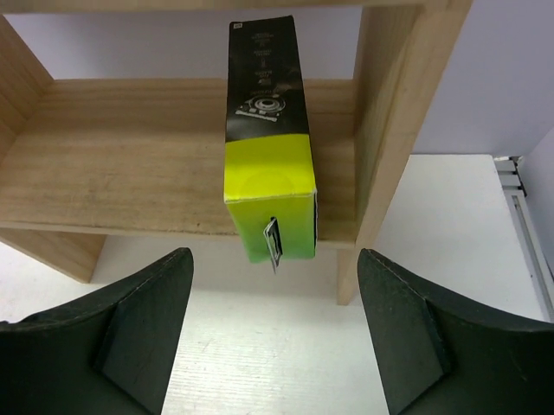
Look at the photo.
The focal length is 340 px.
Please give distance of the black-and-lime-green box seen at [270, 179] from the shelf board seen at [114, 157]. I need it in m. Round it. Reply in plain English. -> distance from the black-and-lime-green box seen at [270, 179] to the shelf board seen at [114, 157] is roughly 0.22 m
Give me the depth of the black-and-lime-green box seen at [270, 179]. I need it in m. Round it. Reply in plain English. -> The estimated depth of the black-and-lime-green box seen at [270, 179] from the camera is 0.20 m.
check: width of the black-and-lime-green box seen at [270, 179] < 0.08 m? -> Yes.
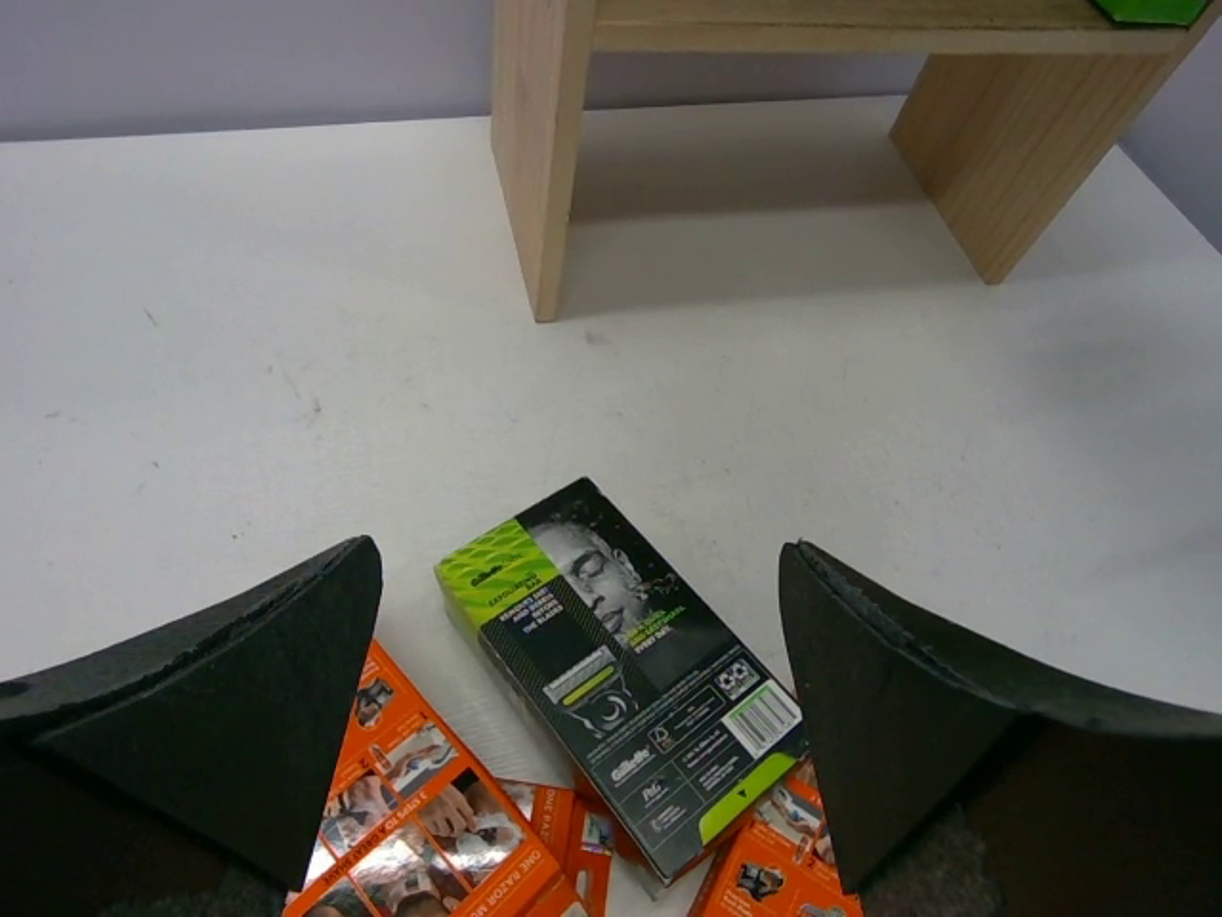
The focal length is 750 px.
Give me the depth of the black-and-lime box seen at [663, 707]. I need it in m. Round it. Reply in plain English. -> The estimated depth of the black-and-lime box seen at [663, 707] from the camera is 0.33 m.
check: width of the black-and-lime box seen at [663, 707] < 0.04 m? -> No.
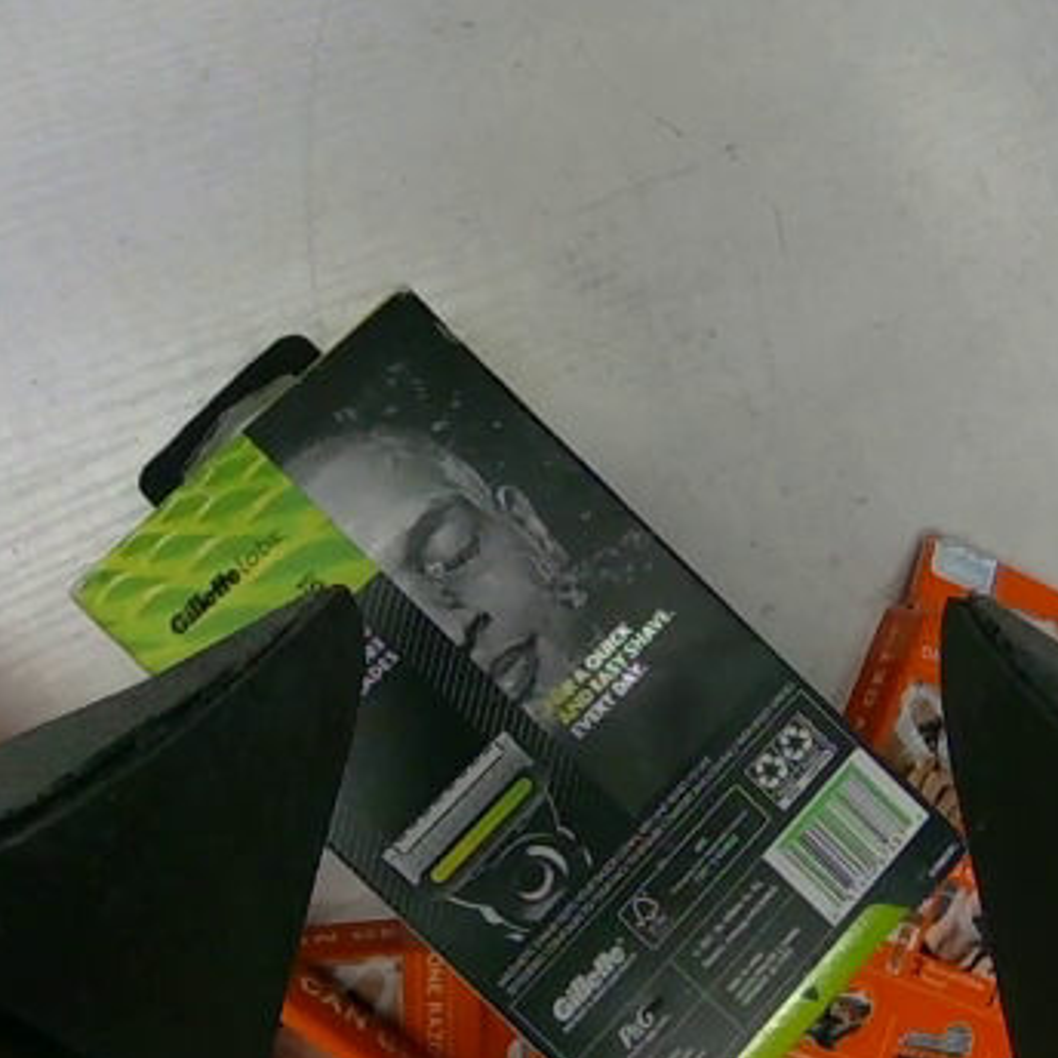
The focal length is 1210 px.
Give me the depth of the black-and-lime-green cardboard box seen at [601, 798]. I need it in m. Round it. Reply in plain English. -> The estimated depth of the black-and-lime-green cardboard box seen at [601, 798] from the camera is 0.26 m.
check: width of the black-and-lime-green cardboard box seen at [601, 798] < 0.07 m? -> No.
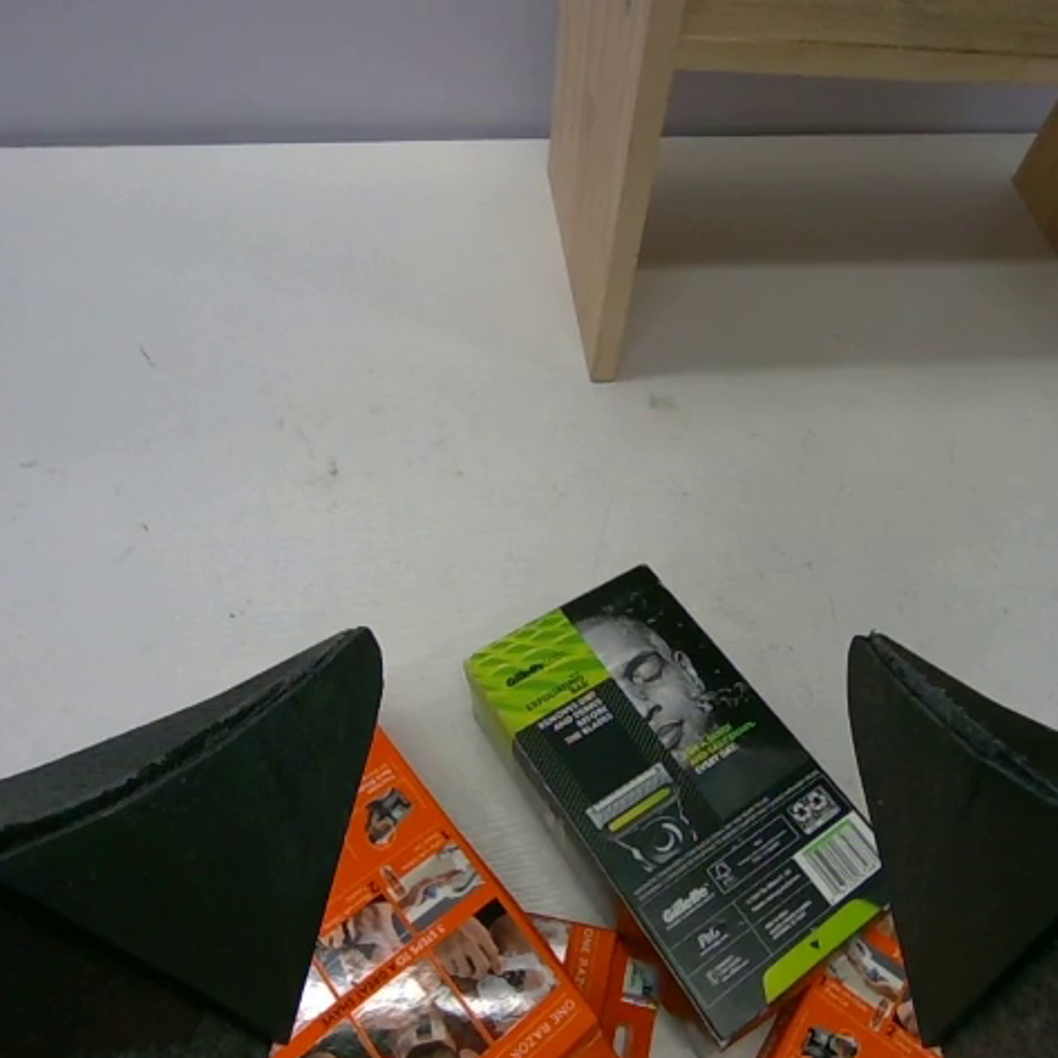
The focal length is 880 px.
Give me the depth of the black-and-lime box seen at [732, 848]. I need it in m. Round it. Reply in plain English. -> The estimated depth of the black-and-lime box seen at [732, 848] from the camera is 0.33 m.
